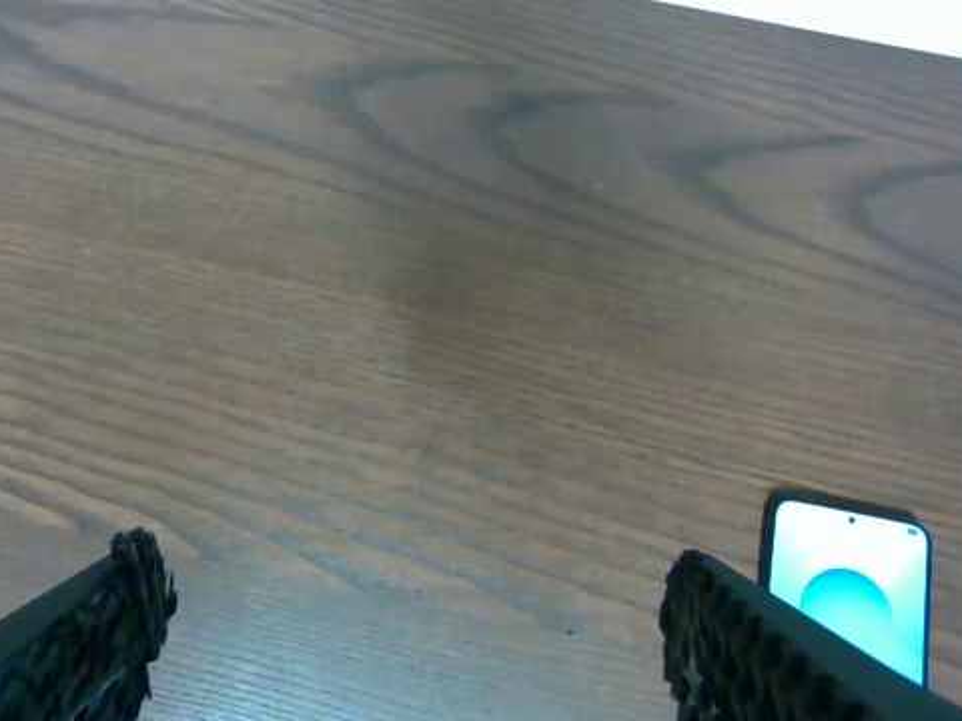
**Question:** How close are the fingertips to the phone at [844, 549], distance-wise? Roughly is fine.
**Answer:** That's about 29 centimeters.

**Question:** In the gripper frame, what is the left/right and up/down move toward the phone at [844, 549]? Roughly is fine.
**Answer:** Move the gripper 20 centimeters right and 14 centimeters down.

